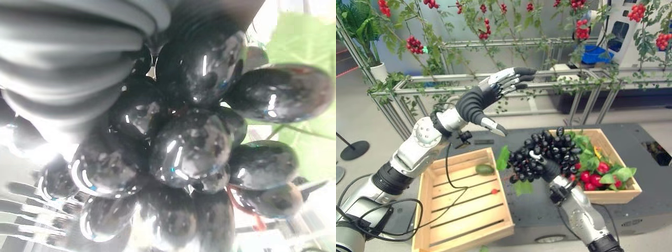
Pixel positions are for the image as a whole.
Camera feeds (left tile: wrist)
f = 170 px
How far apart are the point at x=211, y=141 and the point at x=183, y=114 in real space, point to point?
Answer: 0.6 inches
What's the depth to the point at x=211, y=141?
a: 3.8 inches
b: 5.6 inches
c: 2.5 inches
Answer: c
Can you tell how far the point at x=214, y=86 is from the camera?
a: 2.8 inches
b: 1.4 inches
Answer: a
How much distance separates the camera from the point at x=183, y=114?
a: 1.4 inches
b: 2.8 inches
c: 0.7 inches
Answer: b
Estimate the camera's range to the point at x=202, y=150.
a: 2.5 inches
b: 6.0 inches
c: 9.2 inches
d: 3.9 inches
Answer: a
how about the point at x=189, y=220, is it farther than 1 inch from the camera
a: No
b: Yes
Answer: b
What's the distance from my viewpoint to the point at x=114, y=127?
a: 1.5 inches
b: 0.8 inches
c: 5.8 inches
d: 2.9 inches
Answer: d
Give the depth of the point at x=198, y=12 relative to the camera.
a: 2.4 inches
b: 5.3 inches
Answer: a
